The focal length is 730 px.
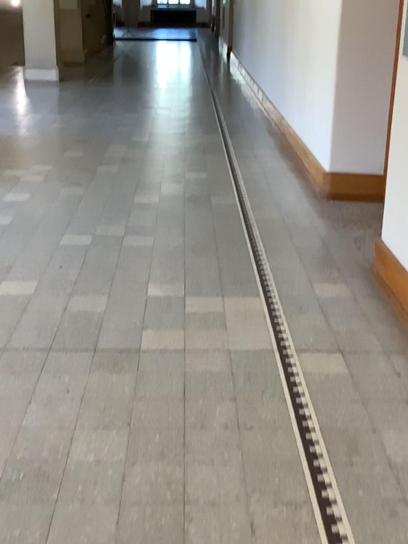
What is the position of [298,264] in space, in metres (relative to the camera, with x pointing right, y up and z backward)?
(0.55, 0.04, -4.28)

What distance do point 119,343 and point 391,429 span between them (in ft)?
4.10

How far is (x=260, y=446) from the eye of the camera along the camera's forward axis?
2656 millimetres

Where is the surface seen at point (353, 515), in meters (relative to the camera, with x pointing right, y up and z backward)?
(0.46, -0.74, -2.32)

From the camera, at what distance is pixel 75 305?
373cm

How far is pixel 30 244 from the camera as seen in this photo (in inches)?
177

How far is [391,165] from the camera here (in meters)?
3.87

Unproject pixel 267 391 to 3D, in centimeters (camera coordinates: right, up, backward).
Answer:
(25, -48, -299)

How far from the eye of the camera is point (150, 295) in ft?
12.7

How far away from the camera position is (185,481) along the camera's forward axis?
2.47 metres

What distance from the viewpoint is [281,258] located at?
4.37m

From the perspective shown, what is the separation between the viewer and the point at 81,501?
7.75ft

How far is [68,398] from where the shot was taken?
9.54ft
